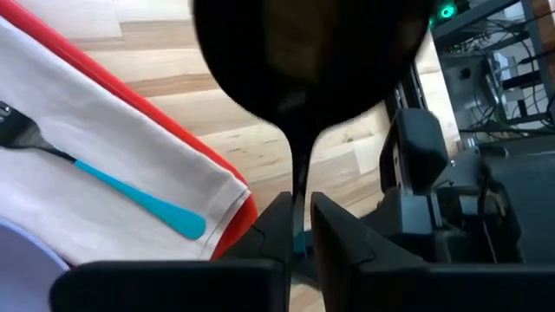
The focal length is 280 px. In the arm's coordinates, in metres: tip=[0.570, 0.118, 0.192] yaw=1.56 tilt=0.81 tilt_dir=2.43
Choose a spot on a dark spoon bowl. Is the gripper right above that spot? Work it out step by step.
Dark spoon bowl: at (303, 60)
Going straight down, the gripper lands at: (187, 219)
Offset right in the picture ≈ -0.017 m, ignoring height (the point only appears right of the landing spot because of the viewpoint)
Offset up in the picture ≈ 0.046 m
Picture right, in the arm's axes = (cos(yaw), sin(yaw)) = (cos(1.56), sin(1.56)) = (0.011, 1.000)
Picture up, in the arm's axes = (-sin(yaw), cos(yaw)) = (-1.000, 0.011)
Move = offset right * picture right + offset up * picture up = -0.017 * (0.011, 1.000) + 0.046 * (-1.000, 0.011) = (-0.046, -0.016) m
Goal = tip + move = (0.570, 0.118) + (-0.046, -0.016) = (0.524, 0.102) m
Length of the move = sqrt((-0.046)^2 + (-0.016)^2) = 0.049 m
Lined up (within 0.02 m)? 0.049 >= 0.02, so no
